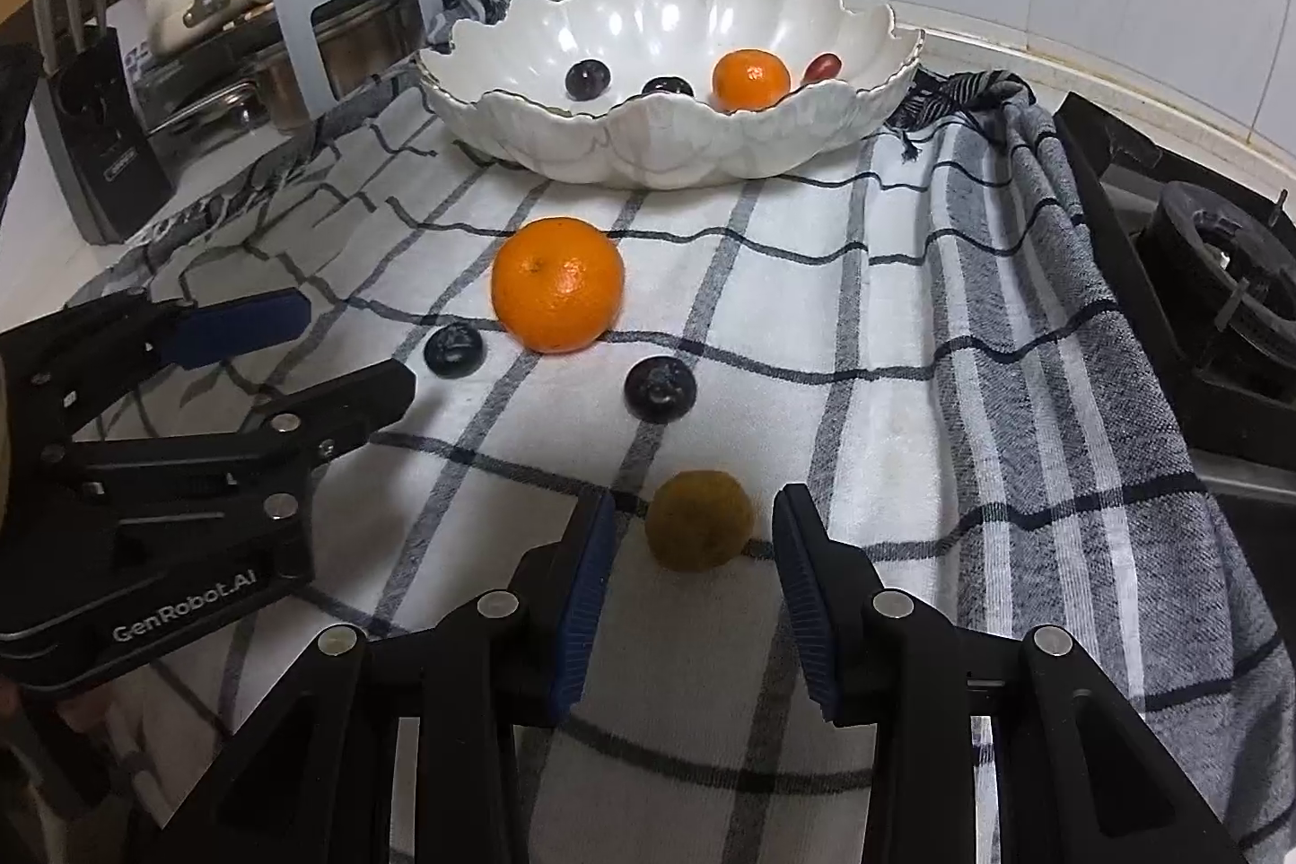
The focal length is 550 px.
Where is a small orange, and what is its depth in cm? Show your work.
Location: (558, 278)
Edge pixels: (557, 217), (557, 353)
Size in pixels = 353 - 217 = 136 px
Physical size ≈ 4.5 cm
Distance from the camera = focal length × physical size / size in pixels = 550 × 4.5 / 136 = 18.2 cm
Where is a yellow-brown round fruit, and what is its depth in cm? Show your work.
Location: (697, 517)
Edge pixels: (645, 521), (754, 521)
Size in pixels = 754 - 645 = 109 px
Physical size ≈ 2.7 cm
Distance from the camera = focal length × physical size / size in pixels = 550 × 2.7 / 109 = 13.6 cm
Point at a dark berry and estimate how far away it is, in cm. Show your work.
Location: (658, 383)
Edge pixels: (625, 401), (693, 378)
Size in pixels = √((693 - 625)² + (401 - 378)²) = 72 px
Physical size ≈ 2.2 cm
Distance from the camera = focal length × physical size / size in pixels = 550 × 2.2 / 72 = 16.8 cm
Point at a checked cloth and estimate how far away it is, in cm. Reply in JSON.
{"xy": [897, 327], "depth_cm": 19.3}
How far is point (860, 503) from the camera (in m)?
0.15
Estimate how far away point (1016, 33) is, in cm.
32.7
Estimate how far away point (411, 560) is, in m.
0.14
